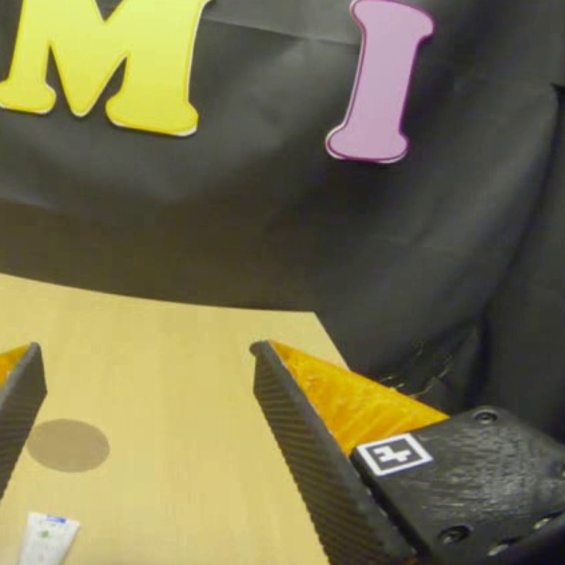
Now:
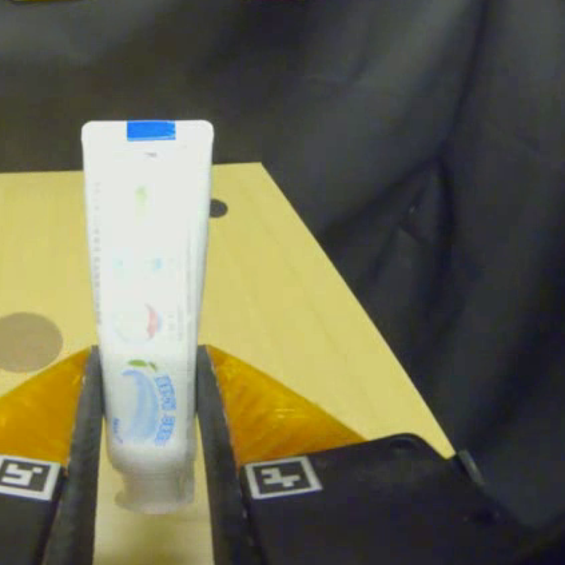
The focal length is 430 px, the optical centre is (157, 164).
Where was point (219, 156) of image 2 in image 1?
[279, 304]
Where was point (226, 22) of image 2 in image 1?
[311, 177]
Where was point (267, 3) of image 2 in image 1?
[353, 164]
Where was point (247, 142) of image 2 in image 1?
[307, 293]
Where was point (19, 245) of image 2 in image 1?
[74, 362]
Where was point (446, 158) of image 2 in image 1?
[490, 314]
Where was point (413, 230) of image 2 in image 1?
[446, 381]
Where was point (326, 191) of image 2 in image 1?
[372, 343]
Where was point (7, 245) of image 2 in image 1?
[62, 360]
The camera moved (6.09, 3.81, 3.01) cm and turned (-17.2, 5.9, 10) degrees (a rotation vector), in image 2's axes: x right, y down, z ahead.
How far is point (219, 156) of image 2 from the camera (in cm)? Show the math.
Same point in image 1: (279, 304)
Lens distortion: too large to triangulate
Estimated depth ≈ 79.8 cm
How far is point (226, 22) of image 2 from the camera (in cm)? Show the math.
Same point in image 1: (311, 177)
Lens distortion: too large to triangulate
Estimated depth ≈ 65.0 cm
